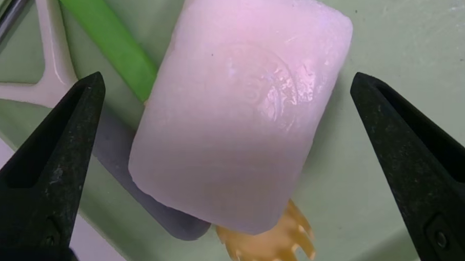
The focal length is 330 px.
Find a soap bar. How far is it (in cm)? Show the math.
Pixel: (237, 99)
Endpoints: (158, 70), (315, 131)
Span in the image = √((315 − 158)² + (131 − 70)²) = 168 px
Actual span ≈ 5.6 cm
Distance from the camera = focal length × actual span / span in the image = 330 × 5.6 / 168 = 11.0 cm
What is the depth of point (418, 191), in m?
0.084
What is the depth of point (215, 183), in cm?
11.3
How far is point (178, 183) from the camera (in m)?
0.116
